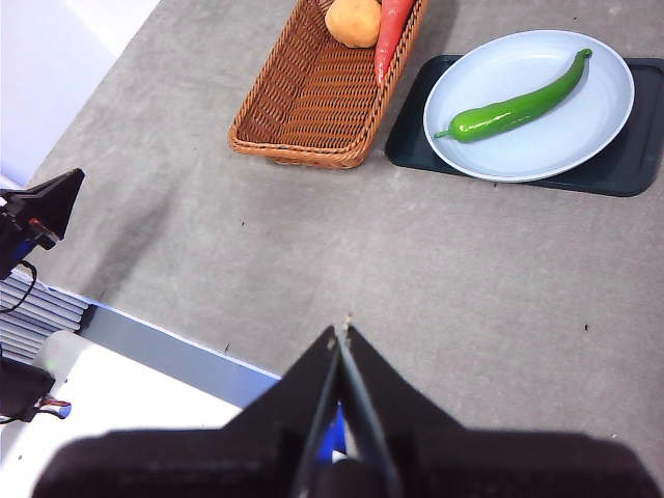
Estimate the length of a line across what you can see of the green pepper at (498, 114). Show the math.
True size ≈ 13.7 cm
Edges: (454, 138), (582, 71)
Size in pixels = √((582 − 454)² + (138 − 71)²) = 144 px
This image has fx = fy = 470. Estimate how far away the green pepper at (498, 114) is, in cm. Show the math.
Distance from the camera = focal length × true size ÷ size in pixels = 470 × 13.7 ÷ 144 = 44.7 cm
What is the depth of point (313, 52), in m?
0.64
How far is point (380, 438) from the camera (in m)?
0.08
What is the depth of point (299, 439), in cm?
7.1
